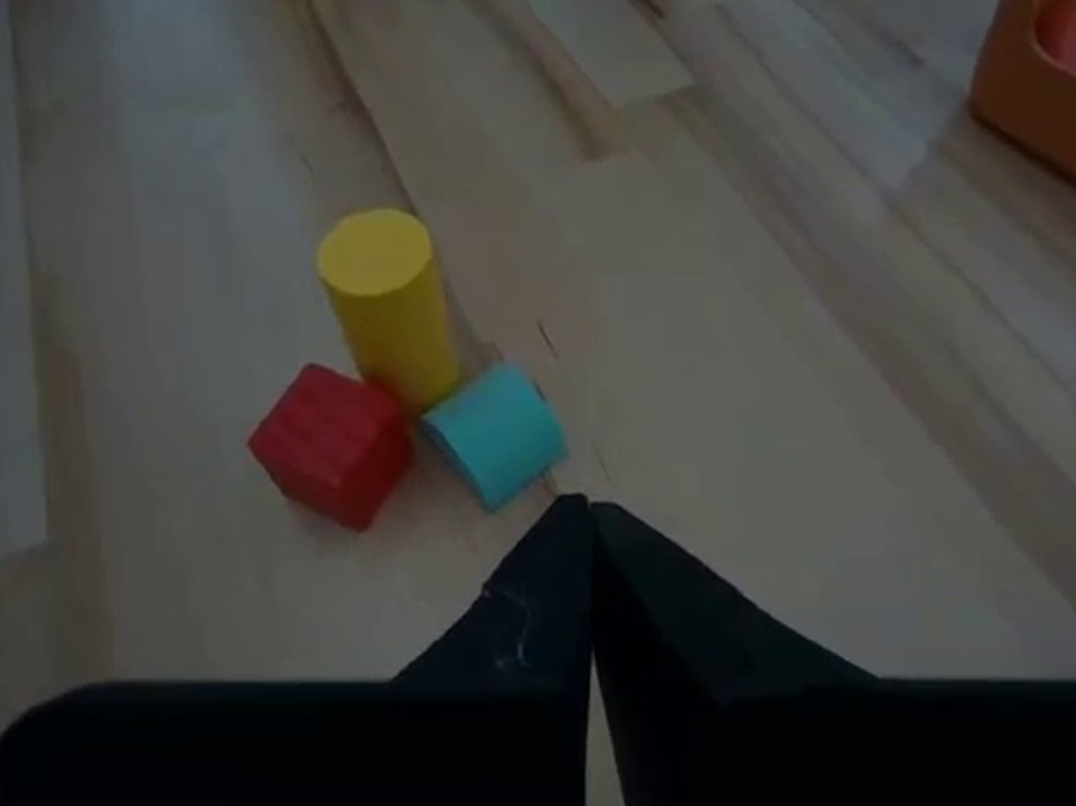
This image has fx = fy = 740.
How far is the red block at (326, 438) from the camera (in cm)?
20.7
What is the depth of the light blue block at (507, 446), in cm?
21.4
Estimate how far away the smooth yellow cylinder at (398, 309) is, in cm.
19.2
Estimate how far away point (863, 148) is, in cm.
29.1
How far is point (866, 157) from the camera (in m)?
0.288
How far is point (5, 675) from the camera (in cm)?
19.3
